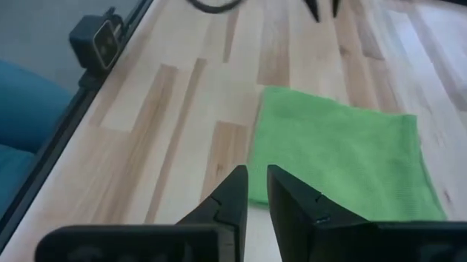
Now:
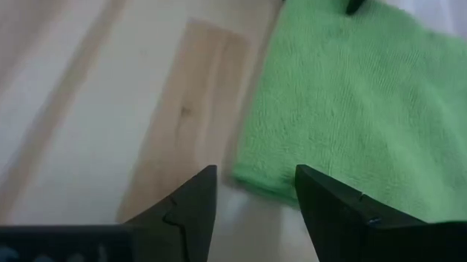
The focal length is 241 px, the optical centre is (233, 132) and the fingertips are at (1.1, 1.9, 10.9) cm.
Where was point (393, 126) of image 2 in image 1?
[327, 164]
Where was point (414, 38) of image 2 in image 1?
[333, 111]
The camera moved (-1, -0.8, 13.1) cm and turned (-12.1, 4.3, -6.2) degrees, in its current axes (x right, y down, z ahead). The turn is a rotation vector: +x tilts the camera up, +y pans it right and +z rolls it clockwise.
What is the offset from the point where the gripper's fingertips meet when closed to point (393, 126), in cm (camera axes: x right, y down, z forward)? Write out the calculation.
In image 1: (327, 164)
Lens distortion: small
Corrected for the turn = (327, 164) rotated by (12.1, -4.3, 6.2) degrees = (305, 121)
Shift in x = 305 - 393 = -88 px
Pixels from centre = 305 - 233 = 72 px
Depth = (focal length × move right - pixels from centre × move ahead) / shift = (241 × (-1) - 72 × 13.1) / (-88) = (-241 - 943.2) / (-88) = -1184.2 / (-88) = 13.5 cm
Right of the camera = (x - centre x) × depth / focal length = (393 - 233) × 13.5 / 241 = 9.0 cm
Down from the camera = (y - centre y) × depth / focal length = (126 - 132) × 13.5 / 241 = -0.3 cm
Offset = (right, down, depth) - fingertips = (9.0, -0.3, 13.5) - (1.1, 1.9, 10.9) = (7.9, -2.2, 2.6) cm
Would closing now pinch that exact spot? no
